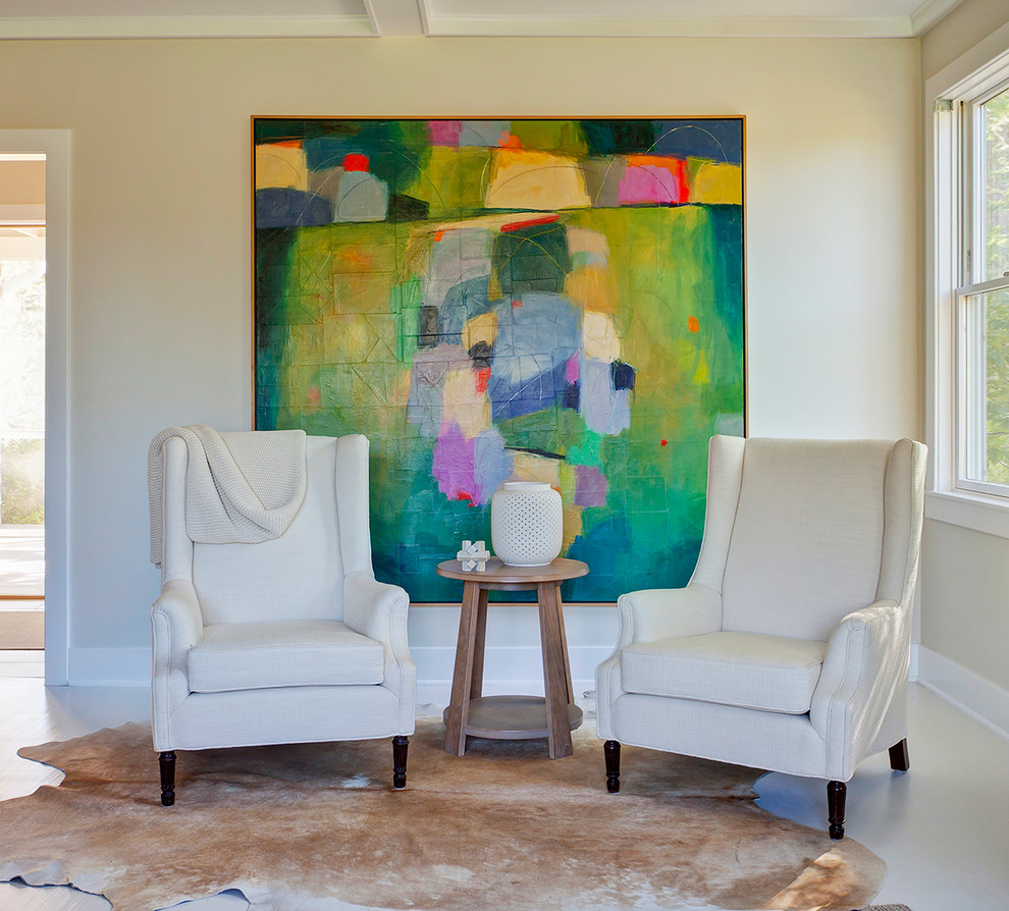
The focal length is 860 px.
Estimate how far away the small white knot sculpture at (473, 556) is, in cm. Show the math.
Endpoints: (456, 556), (490, 556)
Real size ≈ 11.4 cm
Size in the image = 490 - 456 = 34 px
Depth = focal length · real size / size in the image = 860 · 11.4 / 34 = 288.4 cm
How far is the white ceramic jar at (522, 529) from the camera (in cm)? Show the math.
Endpoints: (526, 481), (526, 566)
Real size ≈ 28.8 cm
Size in the image = 566 - 481 = 85 px
Depth = focal length · real size / size in the image = 860 · 28.8 / 85 = 291.4 cm
